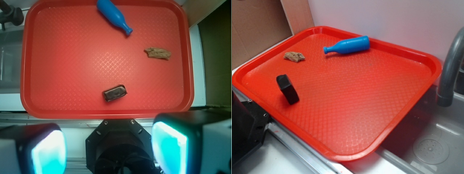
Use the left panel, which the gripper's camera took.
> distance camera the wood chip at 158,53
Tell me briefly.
It's about 0.292 meters away.
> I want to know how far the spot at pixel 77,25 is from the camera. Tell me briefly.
About 0.304 meters from the camera.
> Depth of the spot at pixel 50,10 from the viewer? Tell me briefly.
The camera is 0.304 meters from the spot at pixel 50,10.
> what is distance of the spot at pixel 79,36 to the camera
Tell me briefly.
It's roughly 0.302 meters from the lens.
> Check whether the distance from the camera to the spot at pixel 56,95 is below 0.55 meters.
yes
